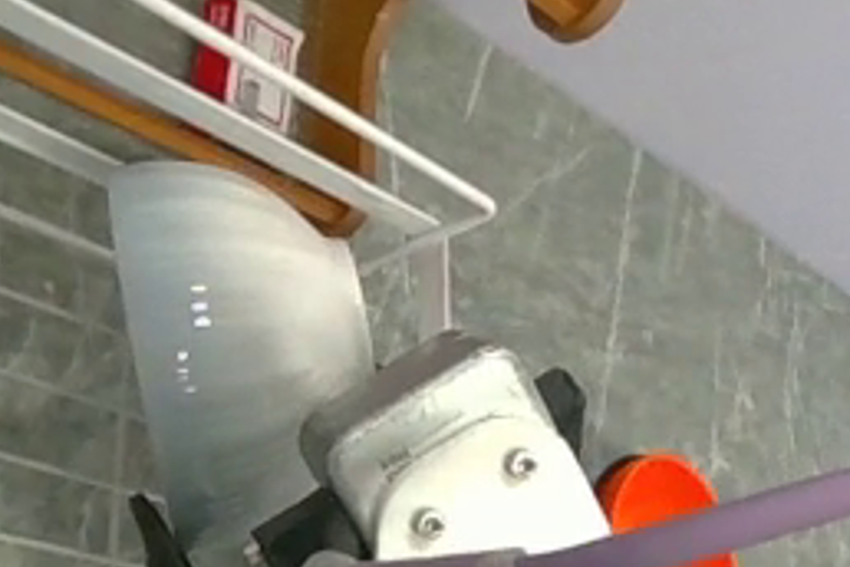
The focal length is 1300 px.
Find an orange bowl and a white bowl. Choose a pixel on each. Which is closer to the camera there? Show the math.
Orange bowl: at (653, 486), depth ≈ 64.0 cm
White bowl: at (245, 304), depth ≈ 35.5 cm
Comparison: 35.5 < 64.0
Closer: white bowl
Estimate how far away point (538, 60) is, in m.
0.75
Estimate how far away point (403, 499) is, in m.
0.23
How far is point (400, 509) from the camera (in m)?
0.23
